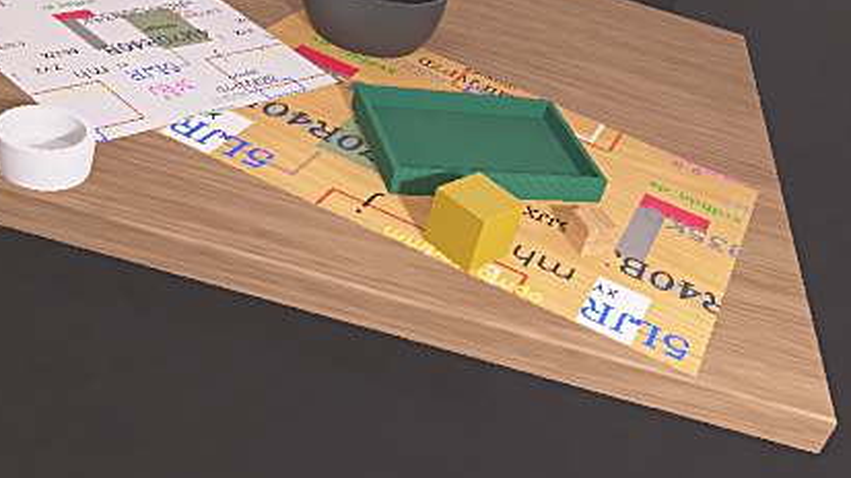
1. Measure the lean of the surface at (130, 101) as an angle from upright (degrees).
About 90°
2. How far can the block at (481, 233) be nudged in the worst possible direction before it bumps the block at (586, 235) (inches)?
About 2.0 inches
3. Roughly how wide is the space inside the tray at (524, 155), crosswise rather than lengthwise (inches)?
About 4.0 inches
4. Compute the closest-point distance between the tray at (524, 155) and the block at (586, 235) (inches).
About 1.5 inches
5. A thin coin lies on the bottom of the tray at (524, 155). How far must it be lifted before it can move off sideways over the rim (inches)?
About 0.5 inches
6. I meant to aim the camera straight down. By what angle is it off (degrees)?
About 56°
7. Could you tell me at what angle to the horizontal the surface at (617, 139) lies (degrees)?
About 0°
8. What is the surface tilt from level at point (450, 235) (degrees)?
About 90°
